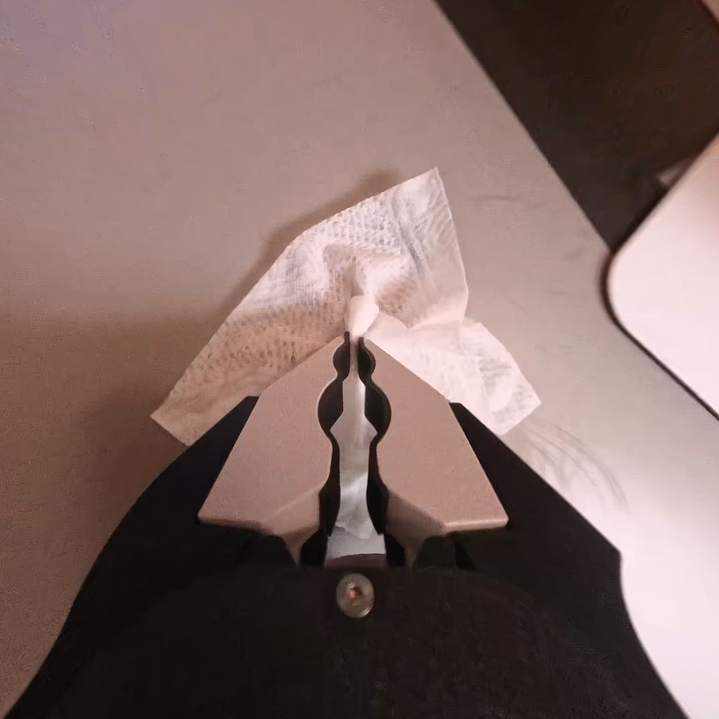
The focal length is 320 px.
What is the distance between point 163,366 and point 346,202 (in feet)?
0.390

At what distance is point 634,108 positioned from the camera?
182 millimetres

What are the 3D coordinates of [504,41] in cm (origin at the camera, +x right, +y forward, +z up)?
(7.8, 18.2, 17.2)

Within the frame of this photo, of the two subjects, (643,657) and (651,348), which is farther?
(651,348)

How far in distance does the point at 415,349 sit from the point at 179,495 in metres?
0.112

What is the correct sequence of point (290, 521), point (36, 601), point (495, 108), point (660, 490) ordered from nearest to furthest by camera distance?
point (290, 521), point (36, 601), point (660, 490), point (495, 108)

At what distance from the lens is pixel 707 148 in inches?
7.03

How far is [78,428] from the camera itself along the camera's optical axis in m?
0.143

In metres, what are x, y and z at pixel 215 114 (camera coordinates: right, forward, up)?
(-0.073, 0.166, 0.123)

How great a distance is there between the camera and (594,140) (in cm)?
17.8

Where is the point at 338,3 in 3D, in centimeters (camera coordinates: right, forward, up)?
(-1.2, 17.8, 18.9)

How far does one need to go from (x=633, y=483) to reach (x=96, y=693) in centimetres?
20.4

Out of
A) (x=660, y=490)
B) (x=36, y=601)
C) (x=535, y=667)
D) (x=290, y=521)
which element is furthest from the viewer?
(x=660, y=490)

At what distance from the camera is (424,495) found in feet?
0.222

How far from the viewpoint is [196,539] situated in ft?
0.194

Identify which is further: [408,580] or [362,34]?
[362,34]

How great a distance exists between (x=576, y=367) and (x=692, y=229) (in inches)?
3.80

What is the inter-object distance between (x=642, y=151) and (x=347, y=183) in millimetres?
160

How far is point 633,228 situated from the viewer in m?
0.173

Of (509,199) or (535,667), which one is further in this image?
(509,199)

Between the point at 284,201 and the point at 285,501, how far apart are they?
147mm

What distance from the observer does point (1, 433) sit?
0.460 feet

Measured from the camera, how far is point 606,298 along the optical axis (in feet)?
0.549
